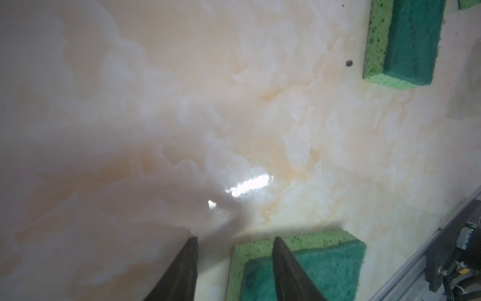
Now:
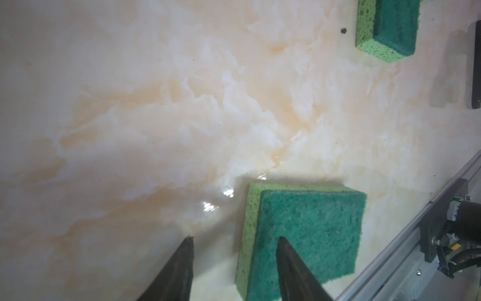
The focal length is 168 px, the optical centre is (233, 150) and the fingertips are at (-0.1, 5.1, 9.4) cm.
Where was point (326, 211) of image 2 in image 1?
[318, 272]
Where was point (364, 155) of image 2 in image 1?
[367, 193]
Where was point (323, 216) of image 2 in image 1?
[315, 277]
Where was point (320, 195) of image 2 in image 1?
[312, 256]
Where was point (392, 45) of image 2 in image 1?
[406, 78]
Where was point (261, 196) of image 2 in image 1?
[244, 269]
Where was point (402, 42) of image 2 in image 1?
[417, 74]
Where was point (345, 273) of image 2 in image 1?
out of view
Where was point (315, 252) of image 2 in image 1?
out of view
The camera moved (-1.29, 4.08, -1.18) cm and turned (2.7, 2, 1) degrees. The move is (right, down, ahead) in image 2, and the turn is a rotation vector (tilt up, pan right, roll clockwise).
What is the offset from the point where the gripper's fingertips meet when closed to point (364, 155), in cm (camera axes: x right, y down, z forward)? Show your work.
Match in image 1: (367, 193)
Lens distortion: small
With the camera's turn undone = (367, 193) rotated by (-2.7, -2, -1) degrees = (360, 198)
Disparity in y = 198 - 155 = 43 px
Pixels from centre = 198 - 150 = 48 px
Depth = (focal length · move down - pixels from centre · move ahead) / disparity = (168 · 4.08 - 48 · (-1.18)) / 43 = (685.44 - (-56.64)) / 43 = 742.08 / 43 = 17.3 cm
Right of the camera = (x - centre x) · depth / focal length = (364 - 233) · 17.3 / 168 = 13.5 cm
Down from the camera = (y - centre y) · depth / focal length = (155 - 150) · 17.3 / 168 = 0.5 cm
Offset = (right, down, depth) - fingertips = (13.5, 0.5, 17.3) - (-0.1, 5.1, 9.4) = (13.6, -4.6, 7.9) cm
Between the fingers? no
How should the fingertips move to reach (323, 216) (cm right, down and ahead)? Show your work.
Match in image 1: (315, 277)
Lens distortion: small
With the camera's turn undone = (315, 277) rotated by (-2.7, -2, -1) degrees = (313, 286)
Disparity in y = 286 - 216 = 70 px
Pixels from centre = 286 - 150 = 136 px
Depth = (focal length · move down - pixels from centre · move ahead) / disparity = (168 · 4.08 - 136 · (-1.18)) / 70 = (685.44 - (-160.48)) / 70 = 845.92 / 70 = 12.1 cm
Right of the camera ≈ 6.5 cm
Down from the camera ≈ 4.5 cm
Offset = (right, down, depth) - fingertips = (6.5, 4.5, 12.1) - (-0.1, 5.1, 9.4) = (6.6, -0.6, 2.7) cm
Between the fingers? no
